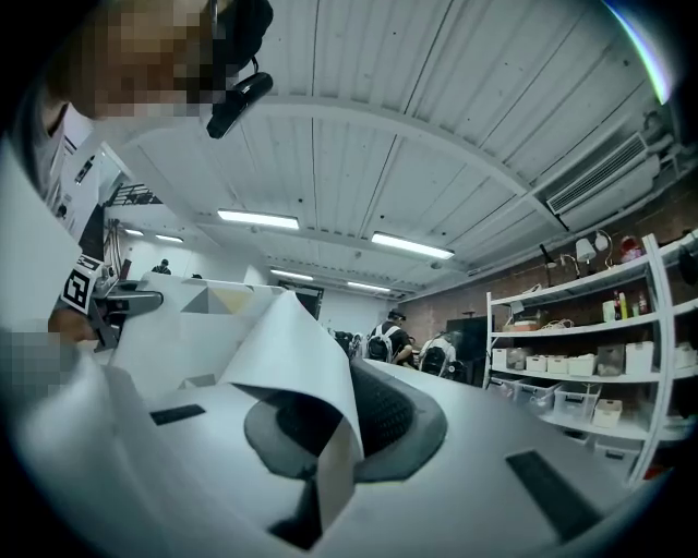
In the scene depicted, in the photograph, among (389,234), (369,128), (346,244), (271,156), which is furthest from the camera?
(346,244)

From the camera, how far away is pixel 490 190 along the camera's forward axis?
136.6cm

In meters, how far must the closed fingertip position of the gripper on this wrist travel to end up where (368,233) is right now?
2.788

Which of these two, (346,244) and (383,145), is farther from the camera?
(346,244)

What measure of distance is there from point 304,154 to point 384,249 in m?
1.990

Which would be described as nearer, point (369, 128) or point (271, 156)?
point (369, 128)

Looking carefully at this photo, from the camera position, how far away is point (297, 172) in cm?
170.8

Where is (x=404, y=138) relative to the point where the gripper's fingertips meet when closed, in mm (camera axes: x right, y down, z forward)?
(499, -1317, 1047)

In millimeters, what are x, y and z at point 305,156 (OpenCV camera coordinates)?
(-454, -1335, 1484)

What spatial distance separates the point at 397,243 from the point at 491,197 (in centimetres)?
131.7

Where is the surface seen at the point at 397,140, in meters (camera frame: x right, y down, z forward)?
(0.438, -1.267, 1.179)

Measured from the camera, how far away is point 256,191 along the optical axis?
79.98 inches

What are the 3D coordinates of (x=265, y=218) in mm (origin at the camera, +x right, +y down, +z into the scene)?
(-1087, -826, 1955)

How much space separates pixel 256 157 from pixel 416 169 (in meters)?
1.769

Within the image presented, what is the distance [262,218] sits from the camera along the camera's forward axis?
1.967m

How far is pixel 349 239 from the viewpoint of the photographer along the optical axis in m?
2.880

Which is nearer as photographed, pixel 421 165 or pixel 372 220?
pixel 421 165

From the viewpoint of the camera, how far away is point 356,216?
2352mm

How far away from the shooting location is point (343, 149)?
1.374m

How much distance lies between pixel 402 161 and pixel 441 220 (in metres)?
1.074

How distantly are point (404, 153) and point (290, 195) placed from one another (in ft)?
5.100

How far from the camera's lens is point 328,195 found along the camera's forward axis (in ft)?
6.633

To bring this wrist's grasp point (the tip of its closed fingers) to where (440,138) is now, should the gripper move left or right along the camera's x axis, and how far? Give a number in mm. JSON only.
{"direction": "right", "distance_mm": 702}

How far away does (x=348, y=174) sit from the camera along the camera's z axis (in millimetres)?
1673

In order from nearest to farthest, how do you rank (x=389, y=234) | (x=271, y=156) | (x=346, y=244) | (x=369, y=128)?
(x=369, y=128), (x=271, y=156), (x=389, y=234), (x=346, y=244)

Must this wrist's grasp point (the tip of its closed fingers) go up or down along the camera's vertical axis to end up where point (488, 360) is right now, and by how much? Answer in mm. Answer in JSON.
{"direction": "down", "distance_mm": 997}

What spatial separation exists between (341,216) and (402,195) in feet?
3.149
